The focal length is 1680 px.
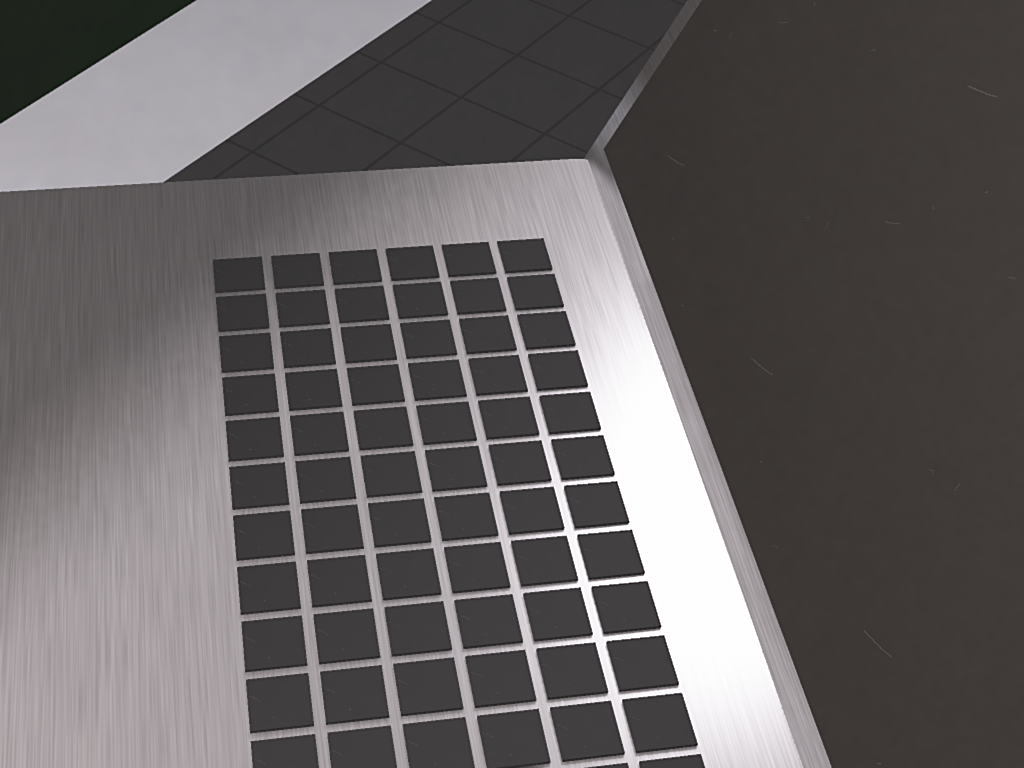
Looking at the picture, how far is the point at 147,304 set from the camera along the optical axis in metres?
0.535

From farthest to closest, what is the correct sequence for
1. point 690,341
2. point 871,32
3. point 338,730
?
point 690,341 > point 871,32 > point 338,730

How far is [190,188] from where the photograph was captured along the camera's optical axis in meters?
0.581

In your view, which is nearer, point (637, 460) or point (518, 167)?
point (637, 460)

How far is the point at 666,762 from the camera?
42.0 cm

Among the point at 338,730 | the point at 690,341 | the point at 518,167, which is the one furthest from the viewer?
the point at 518,167

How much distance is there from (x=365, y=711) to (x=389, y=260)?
18.1 centimetres

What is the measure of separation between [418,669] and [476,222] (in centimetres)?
19.1

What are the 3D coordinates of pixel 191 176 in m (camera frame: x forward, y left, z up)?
(0.605, 0.116, 0.075)

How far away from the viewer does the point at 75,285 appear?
540mm

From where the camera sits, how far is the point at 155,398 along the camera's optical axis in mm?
504

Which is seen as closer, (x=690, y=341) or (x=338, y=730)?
(x=338, y=730)

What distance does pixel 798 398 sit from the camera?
1.512 feet

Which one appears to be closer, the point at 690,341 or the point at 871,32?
the point at 871,32

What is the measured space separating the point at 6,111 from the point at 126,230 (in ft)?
1.365

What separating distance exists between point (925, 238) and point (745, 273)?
0.078 metres

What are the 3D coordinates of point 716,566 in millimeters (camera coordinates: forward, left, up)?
(469, -57, -51)

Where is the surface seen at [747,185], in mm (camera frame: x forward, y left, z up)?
(509, -71, 60)

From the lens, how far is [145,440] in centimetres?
49.1

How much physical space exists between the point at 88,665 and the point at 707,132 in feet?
0.830

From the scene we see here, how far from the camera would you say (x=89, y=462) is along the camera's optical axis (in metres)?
0.484

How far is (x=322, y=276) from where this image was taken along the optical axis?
0.549 metres

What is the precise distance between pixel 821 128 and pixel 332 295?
16.5 centimetres
